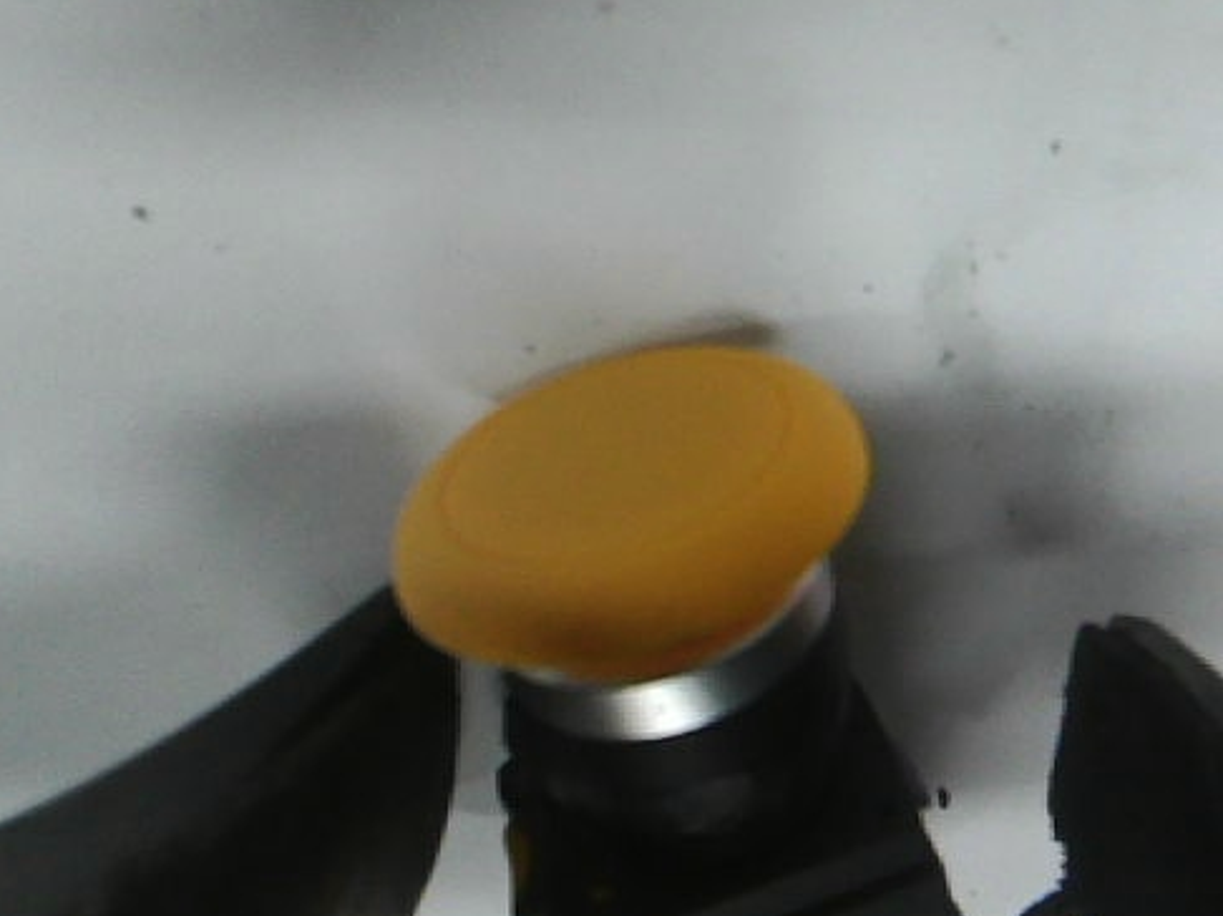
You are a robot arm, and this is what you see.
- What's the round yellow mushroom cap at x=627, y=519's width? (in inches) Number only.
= 1.6
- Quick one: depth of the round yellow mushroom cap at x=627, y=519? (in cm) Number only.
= 9.4
